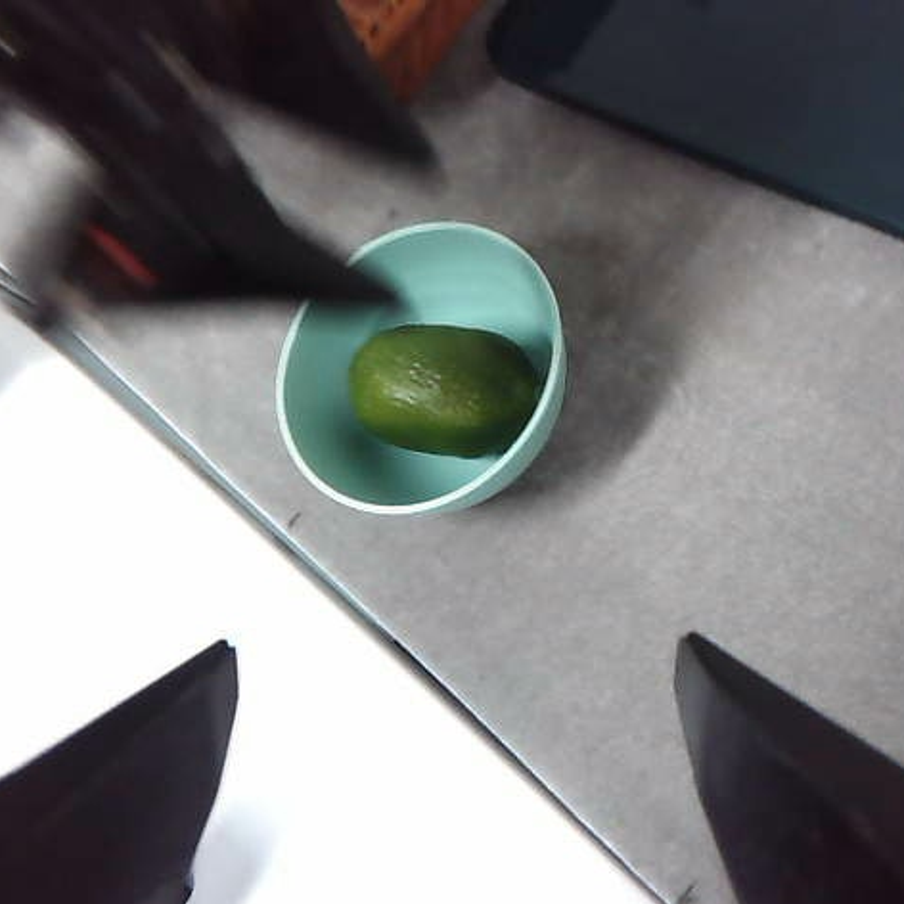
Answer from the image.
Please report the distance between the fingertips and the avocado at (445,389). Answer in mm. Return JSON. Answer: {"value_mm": 214}
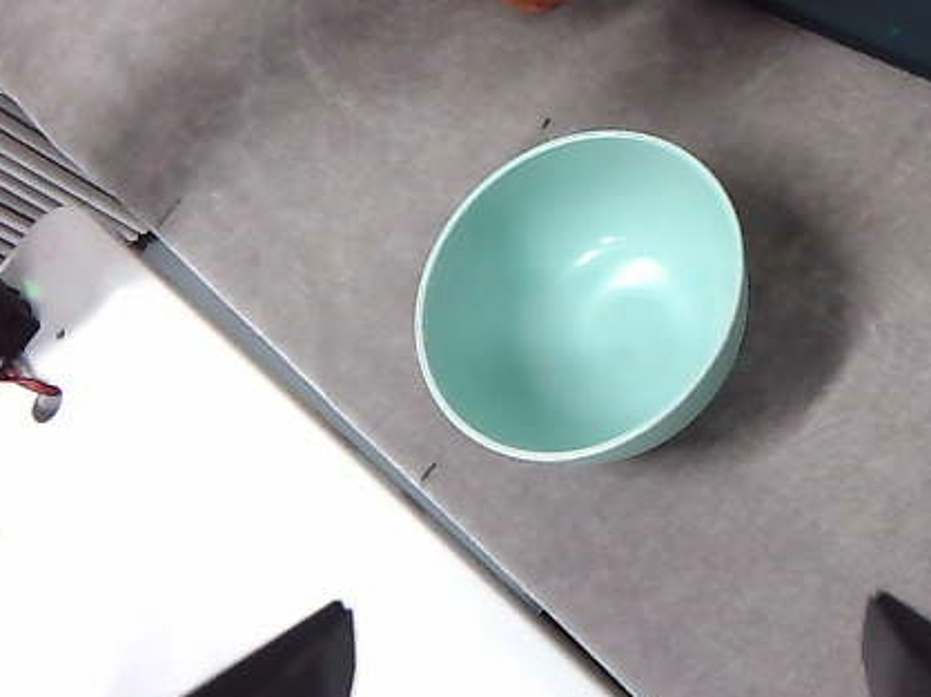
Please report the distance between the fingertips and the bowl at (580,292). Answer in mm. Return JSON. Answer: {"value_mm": 276}
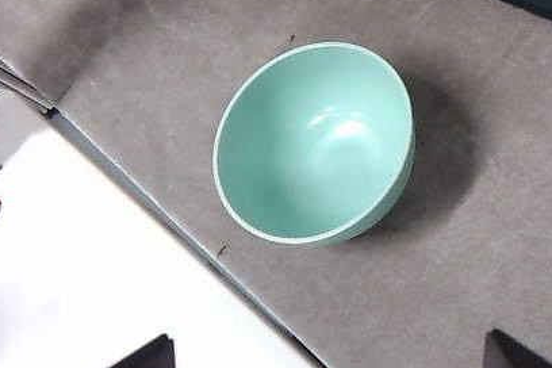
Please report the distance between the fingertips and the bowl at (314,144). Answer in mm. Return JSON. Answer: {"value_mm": 276}
